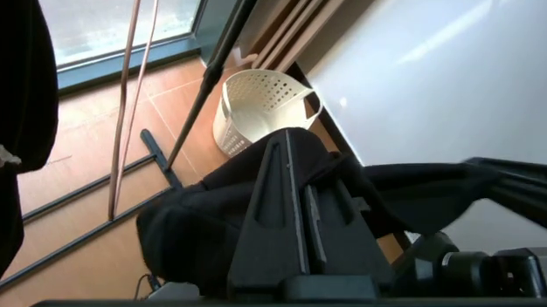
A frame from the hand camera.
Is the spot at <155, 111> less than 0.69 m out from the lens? No
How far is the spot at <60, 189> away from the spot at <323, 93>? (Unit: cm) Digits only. 123.6
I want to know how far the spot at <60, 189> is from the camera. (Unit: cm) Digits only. 104.0
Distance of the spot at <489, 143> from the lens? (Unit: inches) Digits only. 41.2
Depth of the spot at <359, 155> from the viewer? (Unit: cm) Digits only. 152.4
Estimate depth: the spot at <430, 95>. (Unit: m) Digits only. 1.125
